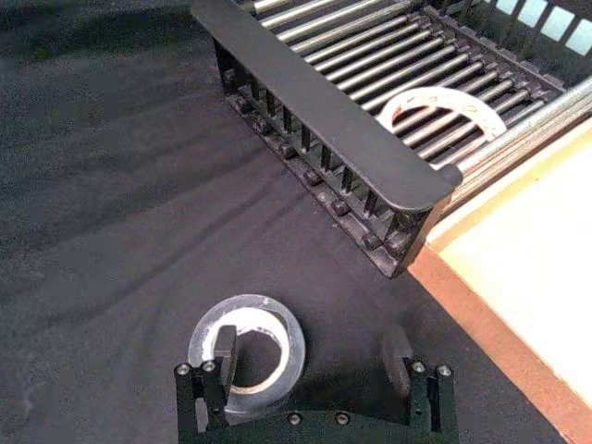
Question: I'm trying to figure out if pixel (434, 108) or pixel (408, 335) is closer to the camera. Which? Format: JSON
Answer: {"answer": "pixel (408, 335)"}

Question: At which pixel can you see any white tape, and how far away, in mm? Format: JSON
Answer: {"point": [444, 95], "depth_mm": 291}

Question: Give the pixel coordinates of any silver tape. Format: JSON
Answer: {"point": [205, 328]}

